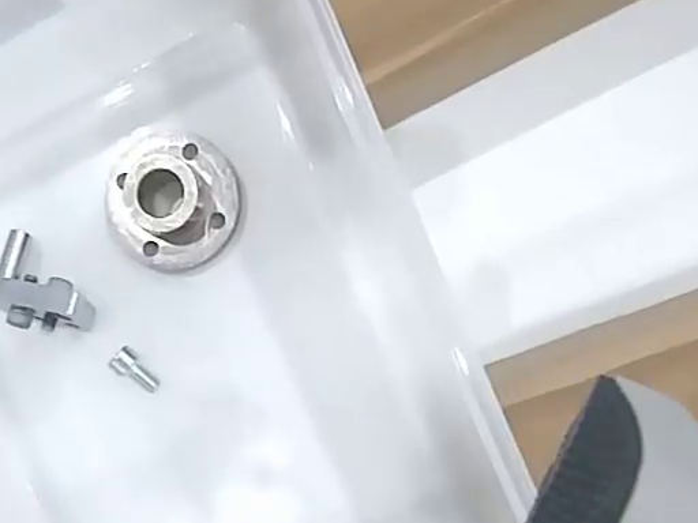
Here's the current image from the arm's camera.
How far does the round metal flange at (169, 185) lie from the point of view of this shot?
26.5 centimetres
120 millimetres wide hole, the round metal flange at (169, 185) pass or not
yes
